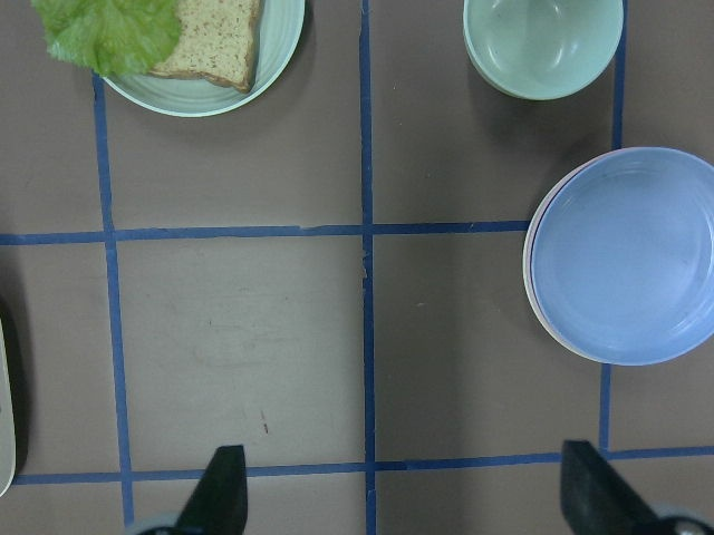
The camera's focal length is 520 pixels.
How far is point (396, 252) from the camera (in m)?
0.500
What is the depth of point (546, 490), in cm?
53.7
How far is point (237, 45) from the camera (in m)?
0.448
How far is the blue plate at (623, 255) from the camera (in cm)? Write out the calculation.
Actual size ≈ 20.1 cm
Opposite edges: (622, 151), (622, 363)
Size in the image = 363 − 151 = 212 px
Depth = focal length × actual size / size in the image = 520 × 20.1 / 212 = 49.3 cm
